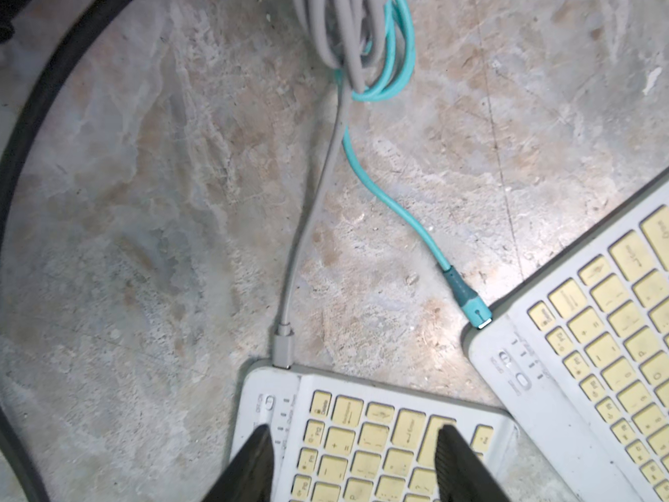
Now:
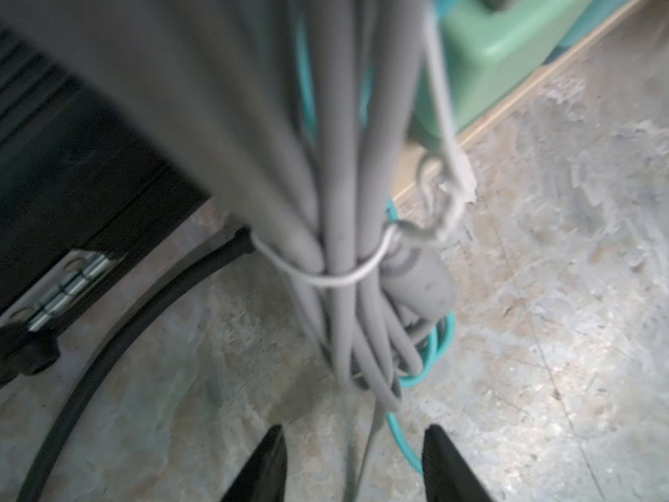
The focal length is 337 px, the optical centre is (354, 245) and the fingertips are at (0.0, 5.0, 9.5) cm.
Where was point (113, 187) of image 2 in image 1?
out of view
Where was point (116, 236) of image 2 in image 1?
out of view
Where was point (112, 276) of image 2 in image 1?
out of view
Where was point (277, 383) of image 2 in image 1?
[241, 107]
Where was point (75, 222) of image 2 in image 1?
out of view
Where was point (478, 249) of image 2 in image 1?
out of view
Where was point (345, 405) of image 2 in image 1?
[304, 136]
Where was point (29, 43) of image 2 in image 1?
out of view
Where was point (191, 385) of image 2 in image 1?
[155, 100]
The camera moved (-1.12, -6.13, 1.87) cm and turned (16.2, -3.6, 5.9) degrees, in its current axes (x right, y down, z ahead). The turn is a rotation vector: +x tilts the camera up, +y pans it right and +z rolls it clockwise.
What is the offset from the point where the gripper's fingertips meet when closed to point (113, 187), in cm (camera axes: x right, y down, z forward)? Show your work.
Match in image 1: out of view, so can't triangulate
Depth by eye ≈ 9.4 cm
Right of the camera = (x - centre x) * depth / focal length = (113 - 354) * 9.4 / 337 = -6.7 cm
Down from the camera = (y - centre y) * depth / focal length = (187 - 245) * 9.4 / 337 = -1.6 cm
Offset = (right, down, depth) - fingertips = (-6.7, -1.6, 9.4) - (0.0, 5.0, 9.5) = (-6.7, -6.6, -0.1) cm
Between the fingers? no
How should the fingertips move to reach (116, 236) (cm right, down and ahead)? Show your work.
Match in image 1: out of view, so can't triangulate
Depth by eye ≈ 10.6 cm
Right of the camera = (x - centre x) * depth / focal length = (116 - 354) * 10.6 / 337 = -7.5 cm
Down from the camera = (y - centre y) * depth / focal length = (236 - 245) * 10.6 / 337 = -0.3 cm
Offset = (right, down, depth) - fingertips = (-7.5, -0.3, 10.6) - (0.0, 5.0, 9.5) = (-7.5, -5.3, 1.1) cm
Between the fingers? no
